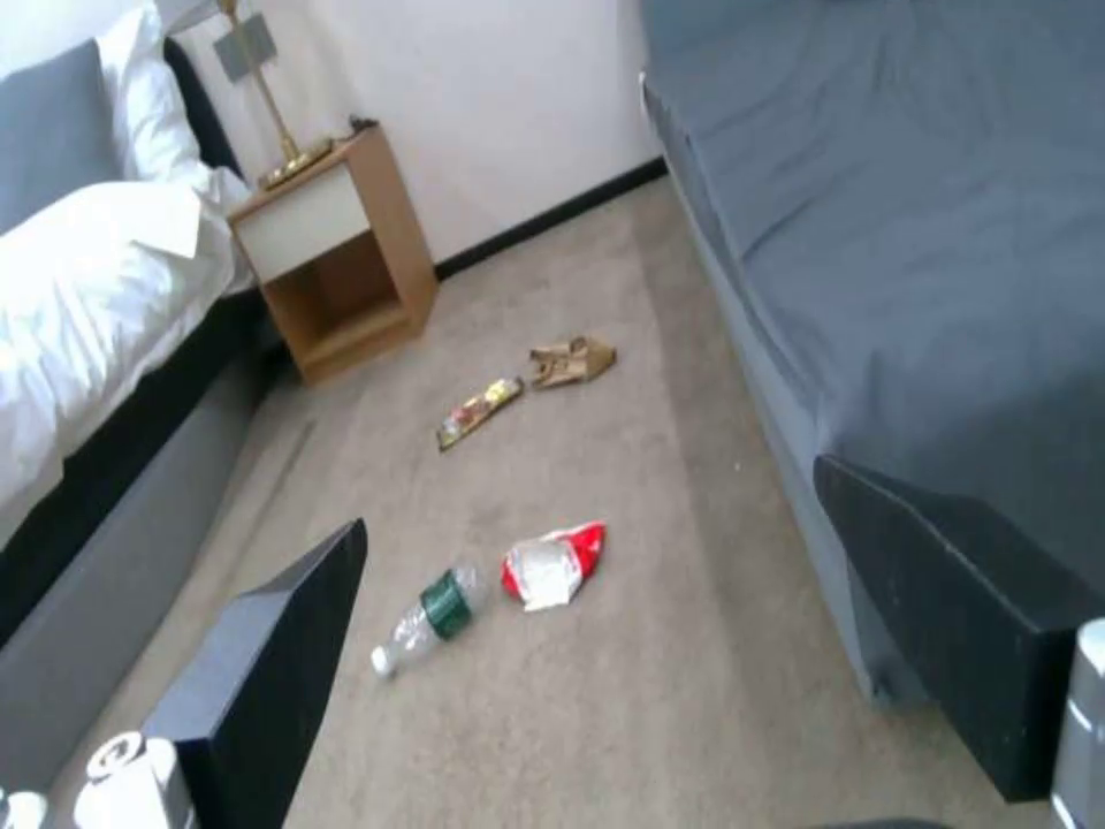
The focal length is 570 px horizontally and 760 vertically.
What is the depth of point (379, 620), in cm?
90.4
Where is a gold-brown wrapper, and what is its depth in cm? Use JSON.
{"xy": [478, 411], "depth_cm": 120.3}
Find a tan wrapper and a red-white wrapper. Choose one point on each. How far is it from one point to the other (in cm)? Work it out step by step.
Tan wrapper: pixel (571, 362), depth ≈ 114.7 cm
Red-white wrapper: pixel (554, 568), depth ≈ 79.7 cm
Offset across the image ≈ 24.1 cm
Depth offset = 114.7 - 79.7 = 35.0 cm
Straight-line distance = √(offset across the image² + depth offset²) = √(24.1² + 35.0²) = 42.5 cm
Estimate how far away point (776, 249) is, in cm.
54.1
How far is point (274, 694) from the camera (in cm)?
9.3
